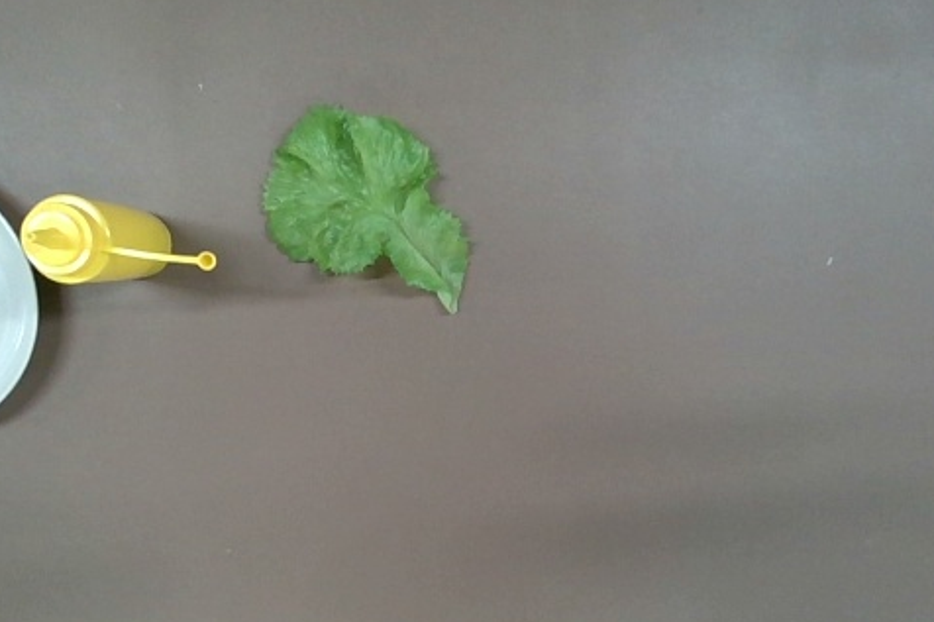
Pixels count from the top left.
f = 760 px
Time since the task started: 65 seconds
Q1. Judging by the image, how wide do you think the ruffled green lettuce leaf at pixel (x=362, y=205) is in mm?
A1. 145 millimeters wide.

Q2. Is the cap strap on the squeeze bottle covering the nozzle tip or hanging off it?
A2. Hanging off it

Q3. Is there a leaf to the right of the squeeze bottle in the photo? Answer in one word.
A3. Yes

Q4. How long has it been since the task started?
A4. 65 seconds

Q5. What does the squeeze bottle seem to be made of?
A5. It seems to be made of plastic.

